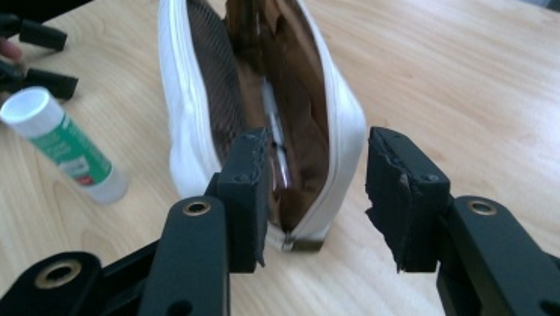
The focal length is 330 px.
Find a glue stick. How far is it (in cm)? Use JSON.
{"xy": [64, 145], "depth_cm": 19.4}
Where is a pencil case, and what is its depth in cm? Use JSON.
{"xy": [200, 105], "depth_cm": 16.0}
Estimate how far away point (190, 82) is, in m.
0.17
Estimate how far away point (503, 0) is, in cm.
37.0
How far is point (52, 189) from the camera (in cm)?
25.9
